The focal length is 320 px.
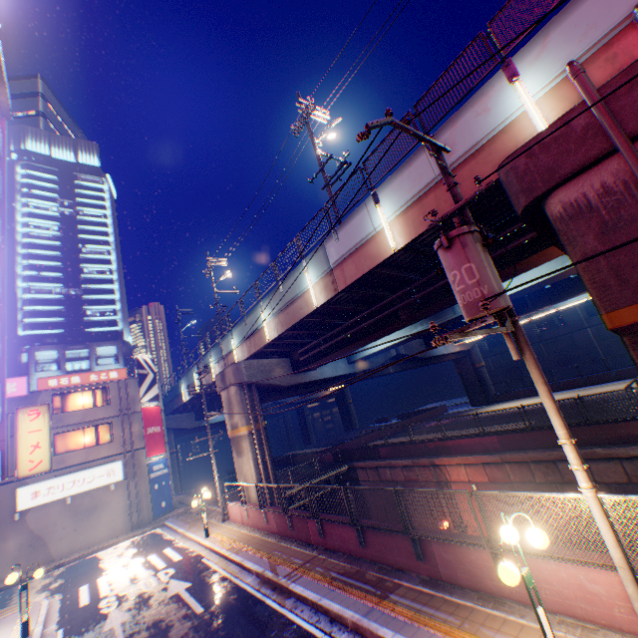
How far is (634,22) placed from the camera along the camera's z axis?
603cm

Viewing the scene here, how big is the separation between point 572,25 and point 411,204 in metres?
5.21

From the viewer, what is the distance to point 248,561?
491 inches

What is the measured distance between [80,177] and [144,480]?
199ft

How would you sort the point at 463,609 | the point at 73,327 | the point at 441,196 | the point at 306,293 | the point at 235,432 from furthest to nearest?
the point at 73,327
the point at 235,432
the point at 306,293
the point at 441,196
the point at 463,609

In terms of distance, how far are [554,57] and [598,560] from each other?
10.4 meters

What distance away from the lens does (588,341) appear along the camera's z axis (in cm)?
3947

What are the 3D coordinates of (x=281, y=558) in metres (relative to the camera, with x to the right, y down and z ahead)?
(-1.39, 8.93, 11.88)

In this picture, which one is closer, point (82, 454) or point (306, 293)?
point (306, 293)

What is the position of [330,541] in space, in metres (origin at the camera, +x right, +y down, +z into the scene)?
(0.41, 8.02, 11.48)

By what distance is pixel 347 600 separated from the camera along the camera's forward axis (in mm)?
8289

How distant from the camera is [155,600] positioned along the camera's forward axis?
11.9 m

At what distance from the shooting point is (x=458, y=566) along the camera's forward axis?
761cm

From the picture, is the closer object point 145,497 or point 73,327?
point 145,497

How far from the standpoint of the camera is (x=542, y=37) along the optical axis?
7621mm

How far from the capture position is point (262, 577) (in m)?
11.2

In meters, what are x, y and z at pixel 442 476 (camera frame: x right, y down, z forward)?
(7.56, 9.64, 19.59)

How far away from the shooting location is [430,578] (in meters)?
8.16

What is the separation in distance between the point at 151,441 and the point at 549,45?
33.3 m

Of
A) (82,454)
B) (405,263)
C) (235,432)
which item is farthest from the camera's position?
(82,454)

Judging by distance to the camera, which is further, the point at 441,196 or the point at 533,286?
the point at 533,286

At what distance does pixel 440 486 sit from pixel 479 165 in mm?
18533

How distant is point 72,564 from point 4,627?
8629mm
